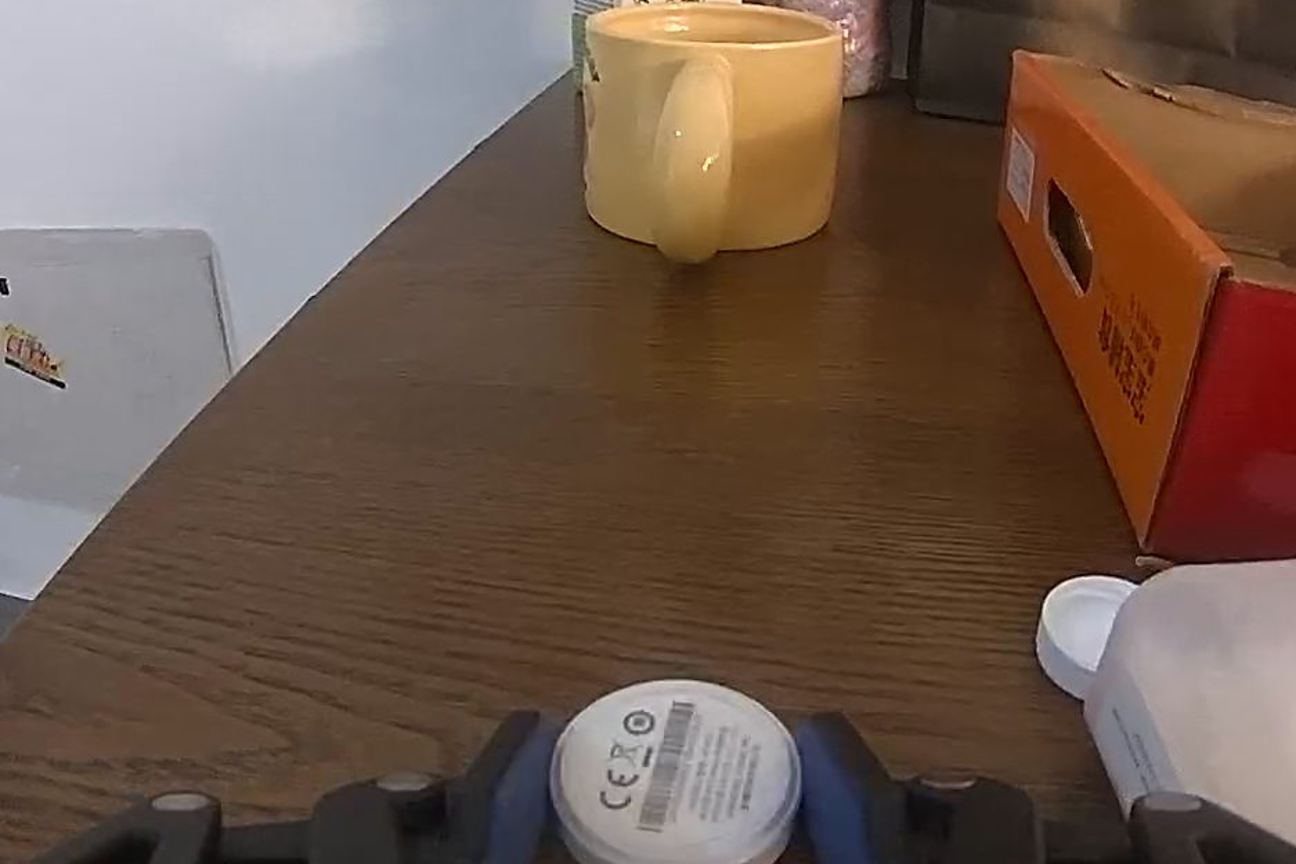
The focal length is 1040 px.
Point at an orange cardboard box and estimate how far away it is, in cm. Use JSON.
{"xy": [1274, 414], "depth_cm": 19.3}
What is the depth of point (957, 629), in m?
0.205
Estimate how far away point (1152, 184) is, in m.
0.227
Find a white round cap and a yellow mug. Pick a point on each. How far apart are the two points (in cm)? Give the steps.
White round cap: at (674, 781), depth ≈ 16.0 cm
Yellow mug: at (713, 107), depth ≈ 29.8 cm
Gap across the image ≈ 16.2 cm
Depth gap = 29.8 - 16.0 = 13.8 cm
Total distance = √(gap across the image² + depth gap²) = √(16.2² + 13.8²) = 21.3 cm
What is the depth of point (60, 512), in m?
1.040
